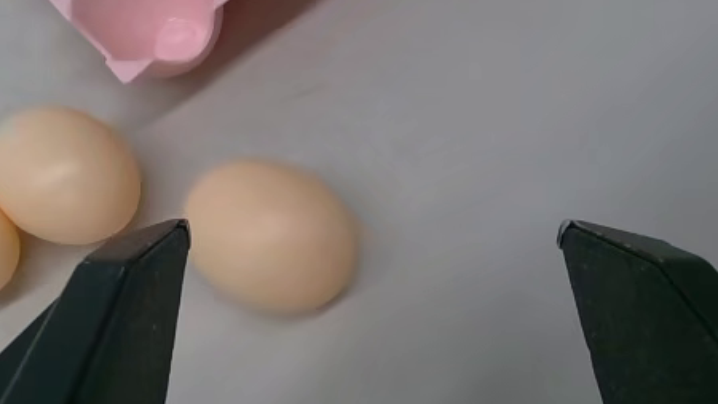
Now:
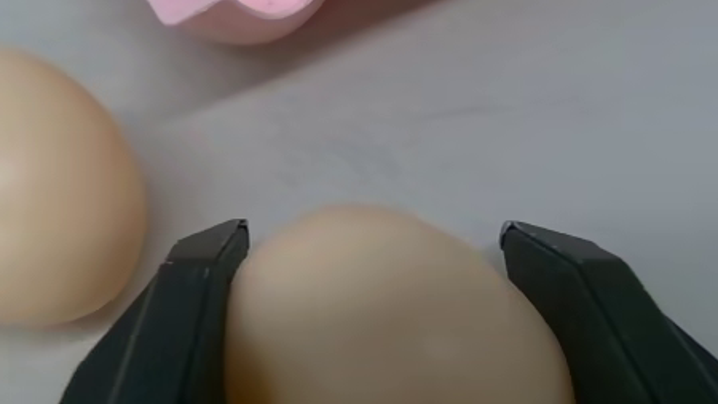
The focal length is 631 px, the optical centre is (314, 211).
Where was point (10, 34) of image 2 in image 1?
[37, 89]
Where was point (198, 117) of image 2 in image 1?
[157, 120]
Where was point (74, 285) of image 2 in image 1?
[107, 221]
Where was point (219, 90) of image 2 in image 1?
[166, 102]
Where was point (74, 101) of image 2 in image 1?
[88, 130]
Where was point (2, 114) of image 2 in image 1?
[56, 145]
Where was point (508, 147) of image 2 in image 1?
[333, 106]
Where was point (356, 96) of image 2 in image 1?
[246, 91]
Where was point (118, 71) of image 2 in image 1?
[106, 101]
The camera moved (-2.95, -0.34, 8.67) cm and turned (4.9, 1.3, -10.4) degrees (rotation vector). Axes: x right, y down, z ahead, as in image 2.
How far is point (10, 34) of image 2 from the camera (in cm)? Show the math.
In image 1: (37, 89)
Lens distortion: small
Without the rotation = (37, 89) rotated by (-4.9, -1.3, 10.4) degrees = (46, 94)
Disparity in y = 94 − 34 = 60 px
Pixels from centre = 94 − 211 = -117 px
Depth = (focal length × move down − pixels from centre × move ahead) / disparity = (631 × (-0.34) − (-117) × 8.67) / 60 = (-214.54 − (-1014.39)) / 60 = 799.85 / 60 = 13.3 cm
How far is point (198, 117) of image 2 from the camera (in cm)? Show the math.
In image 1: (157, 120)
Lens distortion: small
Without the rotation = (157, 120) rotated by (-4.9, -1.3, 10.4) degrees = (158, 146)
Disparity in x = 158 − 198 = -40 px
Pixels from centre = 158 − 314 = -156 px
Depth = (focal length × move right − pixels from centre × move ahead) / disparity = (631 × (-2.95) − (-156) × 8.67) / (-40) = (-1861.45 − (-1352.52)) / (-40) = -508.93 / (-40) = 12.7 cm
